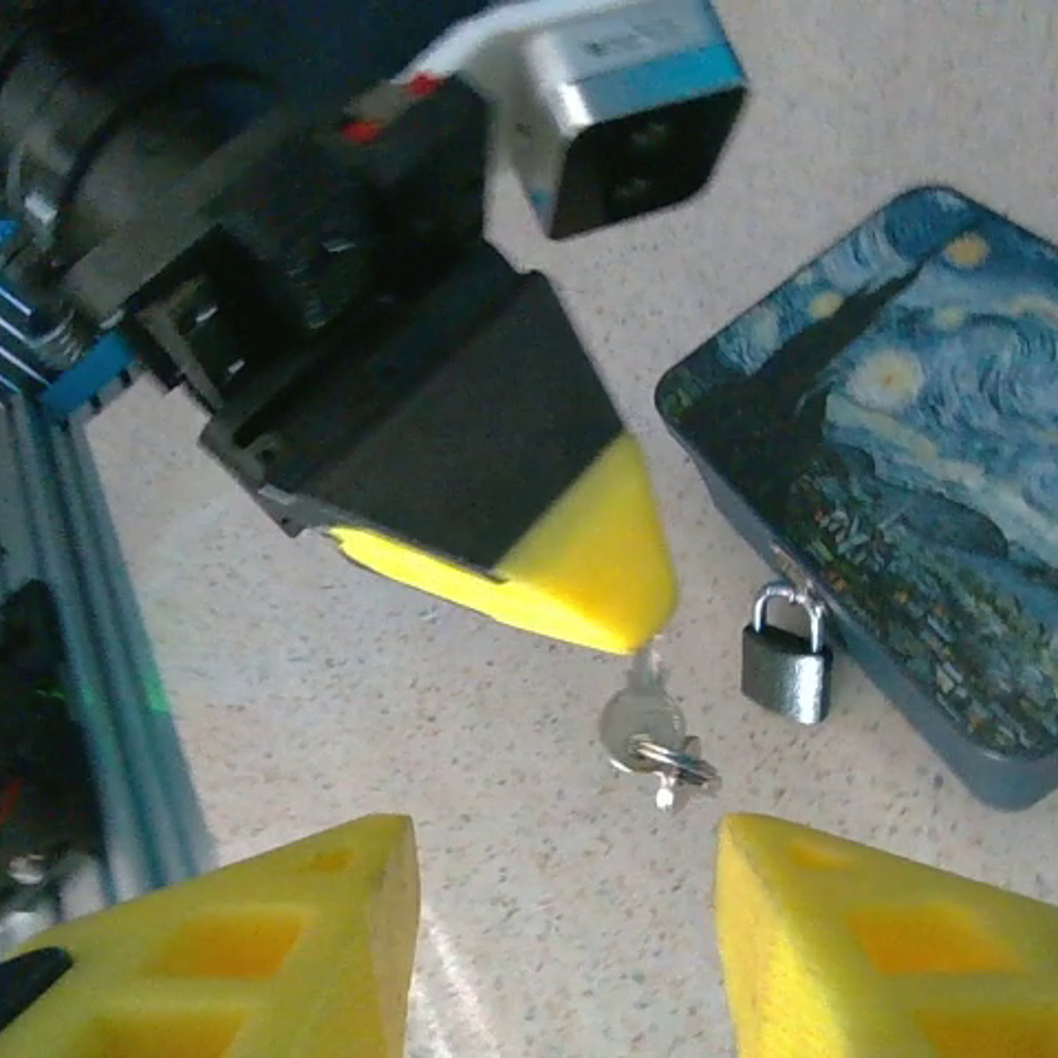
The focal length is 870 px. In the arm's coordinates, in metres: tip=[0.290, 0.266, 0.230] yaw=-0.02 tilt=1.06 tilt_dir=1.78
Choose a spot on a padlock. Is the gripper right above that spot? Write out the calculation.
Padlock: pixel (790, 653)
Going straight down, the gripper lands at: (830, 996)
Offset right in the picture ≈ 0.008 m, after correcting for the viewing angle (in raw pixels, the point is left of the landing spot)
Offset up in the picture ≈ 0.101 m
Picture right, in the arm's axes = (cos(yaw), sin(yaw)) = (cos(-0.02), sin(-0.02)) = (1.000, -0.020)
Picture up, in the arm's axes = (-sin(yaw), cos(yaw)) = (0.020, 1.000)
Move = offset right × picture right + offset up × picture up = 0.008 × (1.000, -0.020) + 0.101 × (0.020, 1.000) = (0.010, 0.101) m
Goal = tip + move = (0.290, 0.266) + (0.010, 0.101) = (0.300, 0.367) m
Length of the move = √(0.010² + 0.101²) = 0.101 m
Lined up (within 0.02 m)? 0.101 ≥ 0.02, so no
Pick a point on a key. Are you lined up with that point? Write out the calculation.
Key: pixel (638, 702)
Going straight down, the gripper lands at: (830, 996)
Offset right in the picture ≈ -0.010 m
Offset up in the picture ≈ 0.042 m
Picture right, in the arm's axes = (cos(yaw), sin(yaw)) = (cos(-0.02), sin(-0.02)) = (1.000, -0.020)
Picture up, in the arm's axes = (-sin(yaw), cos(yaw)) = (0.020, 1.000)
Move = offset right × picture right + offset up × picture up = -0.010 × (1.000, -0.020) + 0.042 × (0.020, 1.000) = (-0.009, 0.042) m
Goal = tip + move = (0.290, 0.266) + (-0.009, 0.042) = (0.281, 0.308) m
Length of the move = √((-0.009)² + 0.042²) = 0.043 m
Lined up (within 0.02 m)? 0.043 ≥ 0.02, so no
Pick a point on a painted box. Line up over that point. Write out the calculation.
Painted box: pixel (990, 441)
Going straight down, the gripper lands at: (830, 996)
Offset right in the picture ≈ 0.078 m
Offset up in the picture ≈ 0.136 m
Picture right, in the arm's axes = (cos(yaw), sin(yaw)) = (cos(-0.02), sin(-0.02)) = (1.000, -0.020)
Picture up, in the arm's axes = (-sin(yaw), cos(yaw)) = (0.020, 1.000)
Move = offset right × picture right + offset up × picture up = 0.078 × (1.000, -0.020) + 0.136 × (0.020, 1.000) = (0.081, 0.134) m
Goal = tip + move = (0.290, 0.266) + (0.081, 0.134) = (0.371, 0.400) m
Length of the move = √(0.081² + 0.134²) = 0.157 m
Lined up to begin with (within 0.02 m)? 0.157 ≥ 0.02, so no
